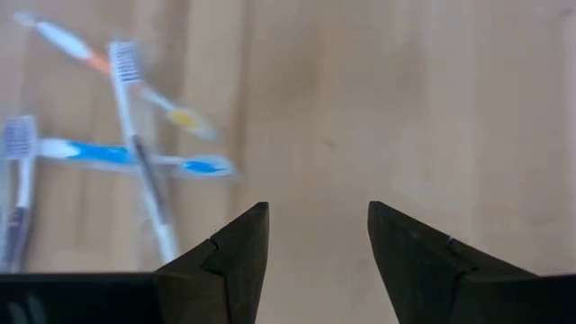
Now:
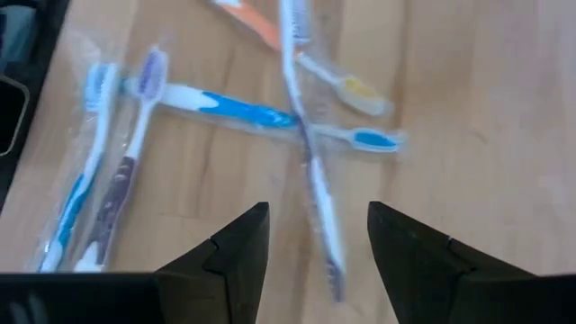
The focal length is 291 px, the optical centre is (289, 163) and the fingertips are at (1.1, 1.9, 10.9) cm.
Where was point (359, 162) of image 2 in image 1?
[205, 187]
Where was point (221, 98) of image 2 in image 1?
[82, 145]
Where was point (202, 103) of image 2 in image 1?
[68, 152]
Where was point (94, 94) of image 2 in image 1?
out of view
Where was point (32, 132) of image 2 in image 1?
out of view
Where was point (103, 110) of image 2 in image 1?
out of view
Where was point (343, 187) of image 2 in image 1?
[190, 214]
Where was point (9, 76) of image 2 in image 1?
out of view
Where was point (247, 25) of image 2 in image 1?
[103, 76]
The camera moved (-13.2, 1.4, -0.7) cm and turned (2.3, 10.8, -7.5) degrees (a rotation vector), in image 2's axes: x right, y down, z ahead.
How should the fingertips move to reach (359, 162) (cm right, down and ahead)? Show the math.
Same point in image 1: (205, 187)
Lens distortion: small
Without the rotation = (205, 187) rotated by (-2.3, -10.8, 7.5) degrees = (138, 185)
Shift in x = 138 - 359 = -221 px
Pixels from centre = 138 - 289 = -151 px
Depth = (focal length × move right - pixels from centre × move ahead) / shift = (291 × (-13.2) - (-151) × (-0.7)) / (-221) = (-3841.2 - 105.7) / (-221) = -3946.9 / (-221) = 17.9 cm
Right of the camera = (x - centre x) × depth / focal length = (359 - 289) × 17.9 / 291 = 4.3 cm
Down from the camera = (y - centre y) × depth / focal length = (162 - 163) × 17.9 / 291 = -0.1 cm
From the fingertips = (right, down, depth) - fingertips = (4.3, -0.1, 17.9) - (1.1, 1.9, 10.9) = (3.2, -2.0, 7.0) cm
Would closing now pinch that exact spot? no
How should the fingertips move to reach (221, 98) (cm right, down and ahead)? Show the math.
Same point in image 1: (82, 145)
Lens distortion: small
Without the rotation = (82, 145) rotated by (-2.3, -10.8, 7.5) degrees = (-9, 119)
Shift in x = -9 - 221 = -230 px
Pixels from centre = -9 - 289 = -298 px
Depth = (focal length × move right - pixels from centre × move ahead) / shift = (291 × (-13.2) - (-298) × (-0.7)) / (-230) = (-3841.2 - 208.6) / (-230) = -4049.8 / (-230) = 17.6 cm
Right of the camera = (x - centre x) × depth / focal length = (221 - 289) × 17.6 / 291 = -4.1 cm
Down from the camera = (y - centre y) × depth / focal length = (98 - 163) × 17.6 / 291 = -3.9 cm
From the fingertips = (right, down, depth) - fingertips = (-4.1, -3.9, 17.6) - (1.1, 1.9, 10.9) = (-5.2, -5.8, 6.7) cm
Would closing now pinch that exact spot? no
